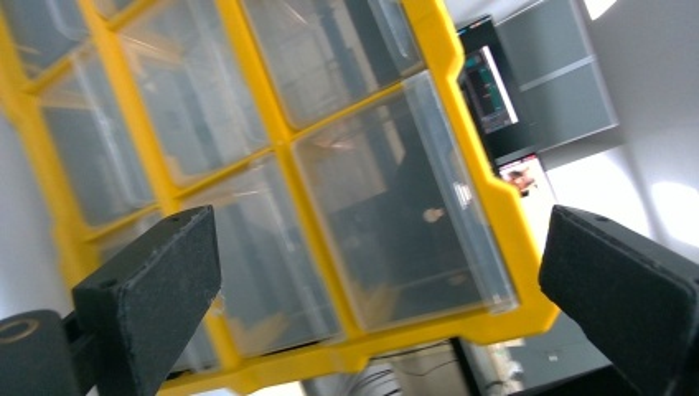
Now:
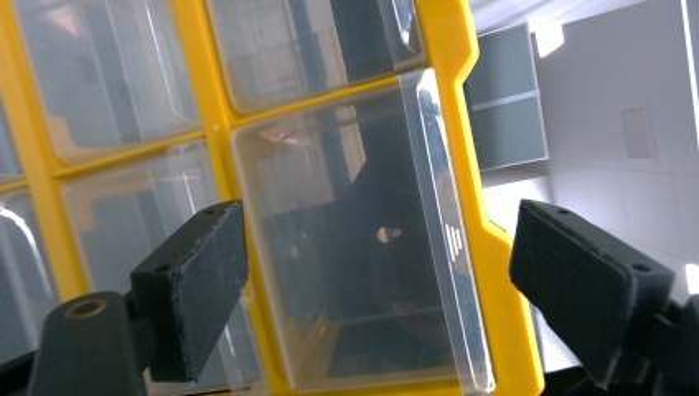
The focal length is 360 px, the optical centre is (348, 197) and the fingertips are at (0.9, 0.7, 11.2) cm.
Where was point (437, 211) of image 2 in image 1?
[446, 174]
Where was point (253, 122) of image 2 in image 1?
[305, 134]
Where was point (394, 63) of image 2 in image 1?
[400, 71]
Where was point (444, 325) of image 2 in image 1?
[467, 265]
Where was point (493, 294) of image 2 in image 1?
[504, 232]
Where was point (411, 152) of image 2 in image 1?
[421, 138]
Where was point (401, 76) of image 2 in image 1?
[407, 80]
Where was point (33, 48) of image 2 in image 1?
[149, 111]
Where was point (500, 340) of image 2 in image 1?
[516, 267]
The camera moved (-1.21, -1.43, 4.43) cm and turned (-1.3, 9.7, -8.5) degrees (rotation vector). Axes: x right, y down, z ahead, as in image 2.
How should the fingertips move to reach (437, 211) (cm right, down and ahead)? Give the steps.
Same point in image 1: (446, 174)
Lens distortion: small
Corrected for the turn = (446, 174) rotated by (1.3, -9.7, 8.5) degrees = (386, 177)
Parallax in x = 386 − 437 = -51 px
Pixels from centre = 386 − 348 = 38 px
Depth = (focal length × move right − pixels from centre × move ahead) ÷ parallax = (360 × (-1.21) − 38 × 4.43) ÷ (-51) = (-435.6 − 168.34) ÷ (-51) = -603.94 ÷ (-51) = 11.8 cm
Right of the camera = (x − centre x) × depth ÷ focal length = (437 − 348) × 11.8 ÷ 360 = 2.9 cm
Down from the camera = (y − centre y) × depth ÷ focal length = (211 − 197) × 11.8 ÷ 360 = 0.5 cm
From the fingertips = (right, down, depth) − fingertips = (2.9, 0.5, 11.8) − (0.9, 0.7, 11.2) = (2.0, -0.2, 0.6) cm
Between the fingers? maybe
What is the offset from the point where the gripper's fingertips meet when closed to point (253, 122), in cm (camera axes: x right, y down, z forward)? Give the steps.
Same point in image 1: (305, 134)
Lens distortion: small
Corrected for the turn = (305, 134) rotated by (1.3, -9.7, 8.5) degrees = (252, 113)
Parallax in y = 113 − 122 = -9 px, too small to triangulate
Depth ≈ 14.6 cm
Right of the camera = (x − centre x) × depth ÷ focal length = (253 − 348) × 14.6 ÷ 360 = -3.9 cm
Down from the camera = (y − centre y) × depth ÷ focal length = (122 − 197) × 14.6 ÷ 360 = -3.0 cm
From the fingertips = (right, down, depth) − fingertips = (-3.9, -3.0, 14.6) − (0.9, 0.7, 11.2) = (-4.8, -3.7, 3.4) cm
Between the fingers? no
